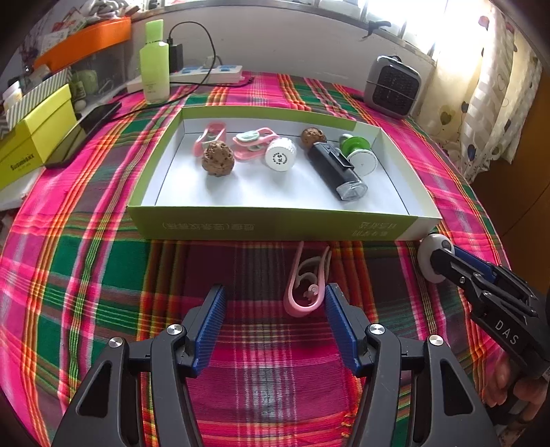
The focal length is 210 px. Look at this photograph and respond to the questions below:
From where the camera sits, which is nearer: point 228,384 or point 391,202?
point 228,384

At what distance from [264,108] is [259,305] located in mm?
194

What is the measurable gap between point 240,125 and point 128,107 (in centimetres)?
24.9

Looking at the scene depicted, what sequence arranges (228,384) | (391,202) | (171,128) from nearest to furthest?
(228,384) → (171,128) → (391,202)

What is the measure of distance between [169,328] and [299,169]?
0.17 metres

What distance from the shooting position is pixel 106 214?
0.466 feet

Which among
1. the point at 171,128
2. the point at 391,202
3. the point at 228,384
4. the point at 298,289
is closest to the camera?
the point at 228,384

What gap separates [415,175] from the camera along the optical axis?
0.17 meters

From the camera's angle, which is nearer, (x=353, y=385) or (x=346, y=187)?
(x=353, y=385)

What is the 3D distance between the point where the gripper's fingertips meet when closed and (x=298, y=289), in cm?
1.6

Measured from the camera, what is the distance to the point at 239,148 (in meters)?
0.18

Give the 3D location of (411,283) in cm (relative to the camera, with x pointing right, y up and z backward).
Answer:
(11.4, -4.1, -14.6)

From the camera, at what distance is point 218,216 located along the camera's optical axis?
12.0 cm

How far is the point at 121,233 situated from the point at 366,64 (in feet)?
2.34

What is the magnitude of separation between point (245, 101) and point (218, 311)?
0.982 ft

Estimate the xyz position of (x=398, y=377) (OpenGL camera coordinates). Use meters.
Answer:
(0.041, -0.047, -0.049)

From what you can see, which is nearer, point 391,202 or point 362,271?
point 362,271

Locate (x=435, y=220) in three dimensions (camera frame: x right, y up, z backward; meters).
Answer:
(0.138, 0.011, -0.143)

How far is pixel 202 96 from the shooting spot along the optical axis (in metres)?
0.28

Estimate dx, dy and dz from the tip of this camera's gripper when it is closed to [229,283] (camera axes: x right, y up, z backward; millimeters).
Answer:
(-28, 4, 1)

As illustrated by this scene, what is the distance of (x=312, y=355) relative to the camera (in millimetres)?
111

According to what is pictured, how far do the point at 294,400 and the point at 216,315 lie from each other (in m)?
0.07

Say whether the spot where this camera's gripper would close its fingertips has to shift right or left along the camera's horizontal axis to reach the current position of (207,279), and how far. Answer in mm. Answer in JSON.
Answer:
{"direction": "left", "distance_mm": 43}

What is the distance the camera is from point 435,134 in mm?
515

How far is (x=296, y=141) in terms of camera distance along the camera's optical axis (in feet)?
0.73

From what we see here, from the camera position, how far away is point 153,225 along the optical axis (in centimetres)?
12.2

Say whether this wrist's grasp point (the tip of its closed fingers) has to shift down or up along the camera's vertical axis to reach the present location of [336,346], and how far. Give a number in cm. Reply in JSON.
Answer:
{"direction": "down", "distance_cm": 3.5}
